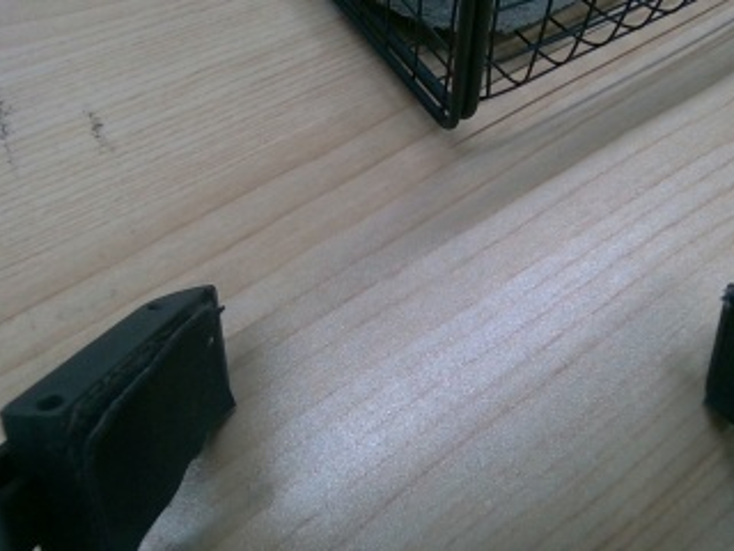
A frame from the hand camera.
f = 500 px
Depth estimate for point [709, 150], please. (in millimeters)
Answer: Its depth is about 115 mm.
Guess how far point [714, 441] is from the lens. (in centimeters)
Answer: 8.6 cm.
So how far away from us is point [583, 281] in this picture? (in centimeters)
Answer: Maybe 10.3 cm.
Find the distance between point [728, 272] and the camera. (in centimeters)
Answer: It's about 10.1 cm away.
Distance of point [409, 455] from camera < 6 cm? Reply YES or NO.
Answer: NO
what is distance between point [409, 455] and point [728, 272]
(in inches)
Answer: That's roughly 3.1 in.
